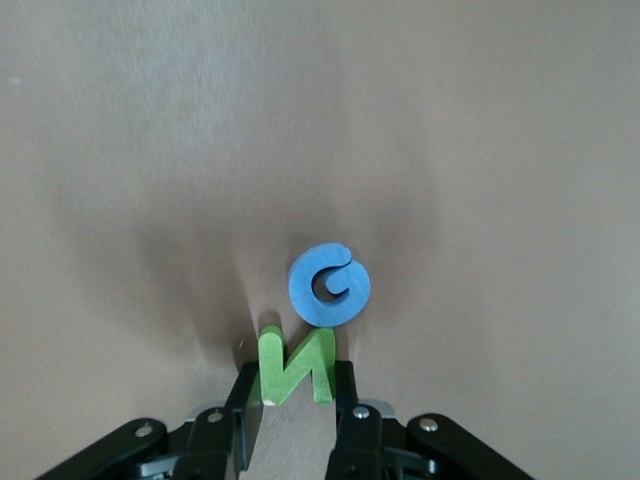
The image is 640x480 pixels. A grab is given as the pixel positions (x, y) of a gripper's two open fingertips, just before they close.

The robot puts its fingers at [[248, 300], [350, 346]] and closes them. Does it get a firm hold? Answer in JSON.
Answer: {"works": false, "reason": "blocked"}

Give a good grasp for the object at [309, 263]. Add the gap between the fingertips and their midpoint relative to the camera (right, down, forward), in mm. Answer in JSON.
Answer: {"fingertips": [[274, 261], [375, 305]], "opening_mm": 45, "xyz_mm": [2, 17, 153]}

